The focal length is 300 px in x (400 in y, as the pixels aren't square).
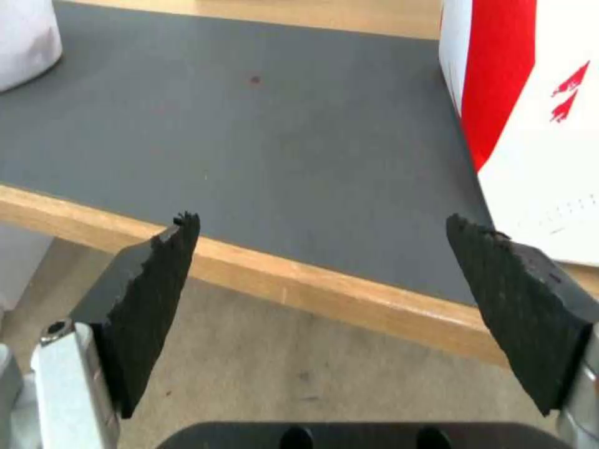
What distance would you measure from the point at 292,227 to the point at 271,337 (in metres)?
0.895

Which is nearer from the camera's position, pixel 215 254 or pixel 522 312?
pixel 522 312

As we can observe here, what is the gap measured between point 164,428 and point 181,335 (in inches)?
9.26

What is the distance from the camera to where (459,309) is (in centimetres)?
19.8

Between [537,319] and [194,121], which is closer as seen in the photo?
[537,319]

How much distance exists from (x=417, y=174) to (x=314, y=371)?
2.747 feet

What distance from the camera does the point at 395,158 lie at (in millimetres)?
297

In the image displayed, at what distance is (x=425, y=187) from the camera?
27.3 centimetres

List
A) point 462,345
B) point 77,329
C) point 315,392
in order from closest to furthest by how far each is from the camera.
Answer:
point 77,329 < point 462,345 < point 315,392

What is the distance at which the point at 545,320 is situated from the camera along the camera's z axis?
0.267 feet

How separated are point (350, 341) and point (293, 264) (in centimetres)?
92.0

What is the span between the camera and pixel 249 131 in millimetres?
322

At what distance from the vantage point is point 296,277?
0.706ft

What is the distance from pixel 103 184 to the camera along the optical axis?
0.903 ft

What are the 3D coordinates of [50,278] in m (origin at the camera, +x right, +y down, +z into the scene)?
(-1.014, 0.161, 1.226)

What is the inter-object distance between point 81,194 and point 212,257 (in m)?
0.140

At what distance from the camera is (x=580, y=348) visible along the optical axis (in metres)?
0.074

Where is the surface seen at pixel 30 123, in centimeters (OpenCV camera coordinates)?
(-29.6, -8.4, 33.2)

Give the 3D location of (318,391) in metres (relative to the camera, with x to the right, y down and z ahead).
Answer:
(0.056, 0.400, 0.980)

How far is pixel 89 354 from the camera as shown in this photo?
0.072m

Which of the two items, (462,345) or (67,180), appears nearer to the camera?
(462,345)

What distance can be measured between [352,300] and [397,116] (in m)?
0.196

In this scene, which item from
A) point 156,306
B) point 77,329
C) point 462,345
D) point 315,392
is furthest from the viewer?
point 315,392
